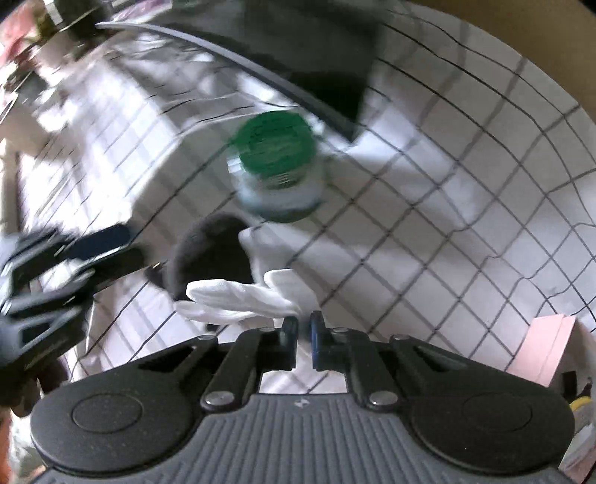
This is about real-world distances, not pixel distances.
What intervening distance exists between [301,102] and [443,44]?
13.6 centimetres

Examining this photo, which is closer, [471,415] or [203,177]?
[471,415]

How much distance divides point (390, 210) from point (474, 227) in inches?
3.35

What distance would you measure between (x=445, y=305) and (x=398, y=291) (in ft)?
0.16

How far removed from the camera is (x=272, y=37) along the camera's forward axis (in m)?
0.16

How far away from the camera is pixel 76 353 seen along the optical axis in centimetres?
23.4

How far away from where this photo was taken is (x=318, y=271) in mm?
251

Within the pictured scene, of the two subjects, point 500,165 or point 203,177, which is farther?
point 203,177

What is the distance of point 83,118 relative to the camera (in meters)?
0.31

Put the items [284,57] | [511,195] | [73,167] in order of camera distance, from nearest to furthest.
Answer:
[284,57]
[511,195]
[73,167]

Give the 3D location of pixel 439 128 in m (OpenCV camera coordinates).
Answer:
(0.119, -0.108, 0.204)

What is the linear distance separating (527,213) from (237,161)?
26.5cm

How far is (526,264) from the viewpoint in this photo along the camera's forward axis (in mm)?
214

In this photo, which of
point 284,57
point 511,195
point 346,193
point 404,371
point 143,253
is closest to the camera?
point 404,371

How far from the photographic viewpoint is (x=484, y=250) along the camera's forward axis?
23.2cm

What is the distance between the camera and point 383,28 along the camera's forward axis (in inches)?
3.97

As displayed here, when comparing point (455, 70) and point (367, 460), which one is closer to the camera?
point (367, 460)

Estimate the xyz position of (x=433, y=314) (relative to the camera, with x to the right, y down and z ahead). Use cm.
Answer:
(12.0, 5.7, 23.1)

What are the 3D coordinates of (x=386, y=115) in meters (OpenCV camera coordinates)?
(0.083, -0.135, 0.244)

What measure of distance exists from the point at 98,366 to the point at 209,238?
222 millimetres

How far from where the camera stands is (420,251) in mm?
248

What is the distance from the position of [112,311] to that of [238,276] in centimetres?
18.2

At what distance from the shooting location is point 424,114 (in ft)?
0.69
